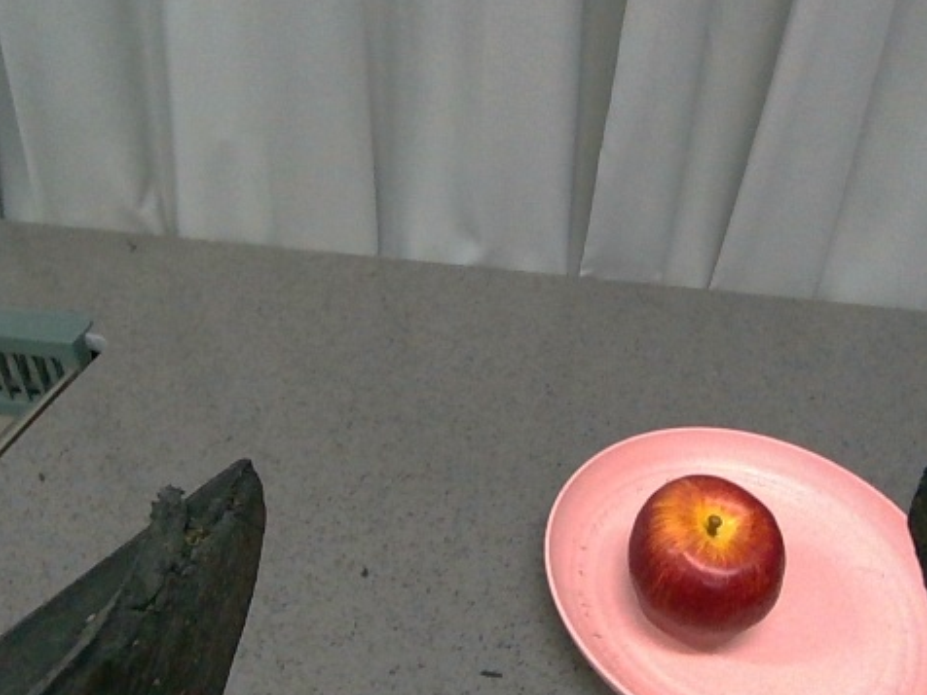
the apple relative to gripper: right 87 mm / down 211 mm / forward 197 mm
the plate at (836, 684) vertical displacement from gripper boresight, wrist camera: down 279 mm
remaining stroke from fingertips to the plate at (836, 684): 176 mm
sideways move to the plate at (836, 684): right 157 mm
